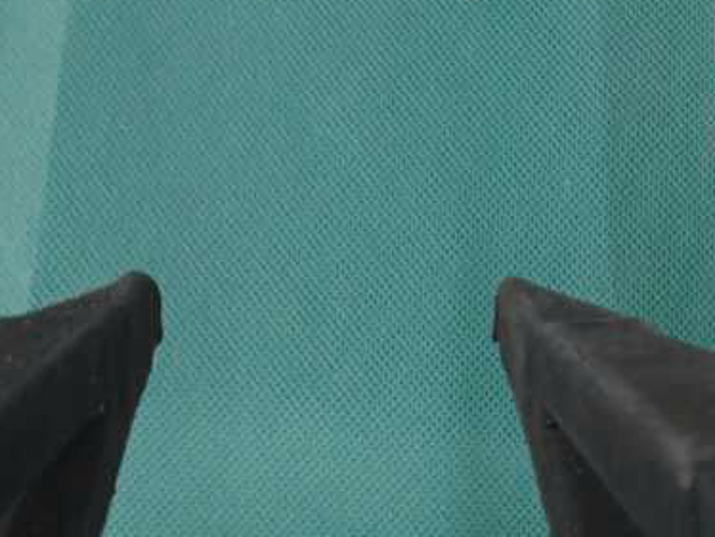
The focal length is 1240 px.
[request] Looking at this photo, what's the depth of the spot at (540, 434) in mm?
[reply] 139 mm
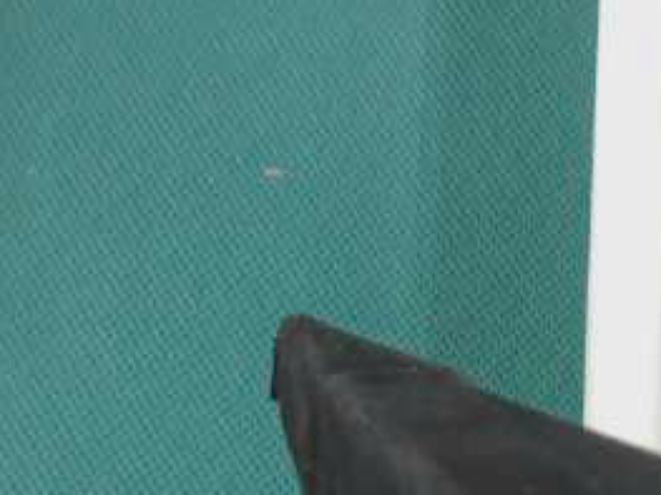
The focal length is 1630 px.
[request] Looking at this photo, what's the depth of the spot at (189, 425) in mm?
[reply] 253 mm
